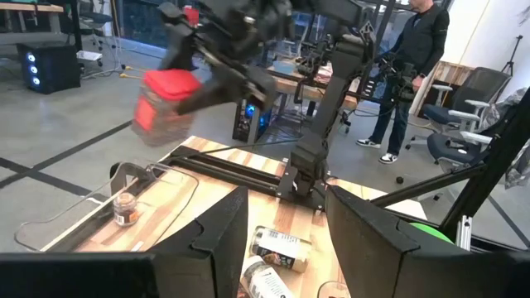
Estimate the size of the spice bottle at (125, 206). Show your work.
Physical size ≈ 6.7 cm
Edges: (124, 192), (127, 225)
Size in pixels = √((127 - 124)² + (225 - 192)²) = 33 px
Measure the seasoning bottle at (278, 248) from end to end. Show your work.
Physical size ≈ 11.1 cm
Edges: (252, 240), (309, 258)
Size in pixels = √((309 - 252)² + (258 - 240)²) = 60 px
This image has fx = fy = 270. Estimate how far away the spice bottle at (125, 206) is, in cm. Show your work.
Distance = focal length × physical size / size in pixels = 270 × 6.7 / 33 = 54.8 cm
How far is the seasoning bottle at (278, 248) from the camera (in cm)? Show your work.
Distance = focal length × physical size / size in pixels = 270 × 11.1 / 60 = 50.0 cm
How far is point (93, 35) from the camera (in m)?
4.672
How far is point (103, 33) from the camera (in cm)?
476.8
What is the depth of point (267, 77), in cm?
30.1
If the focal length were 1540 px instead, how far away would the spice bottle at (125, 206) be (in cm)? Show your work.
Distance = focal length × physical size / size in pixels = 1540 × 6.7 / 33 = 312.7 cm
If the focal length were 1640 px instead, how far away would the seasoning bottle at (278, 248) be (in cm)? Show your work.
Distance = focal length × physical size / size in pixels = 1640 × 11.1 / 60 = 303.4 cm
